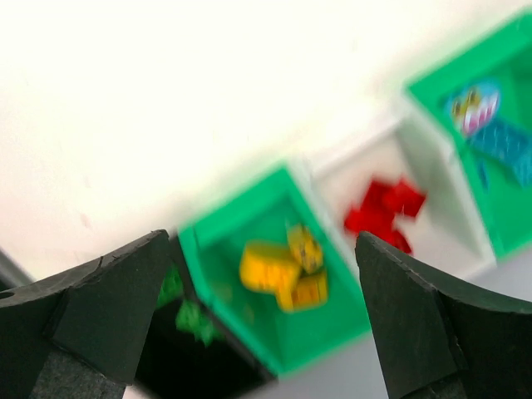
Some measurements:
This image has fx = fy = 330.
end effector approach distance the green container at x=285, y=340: 3 centimetres
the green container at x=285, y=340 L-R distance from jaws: 2 centimetres to the right
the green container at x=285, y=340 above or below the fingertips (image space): below
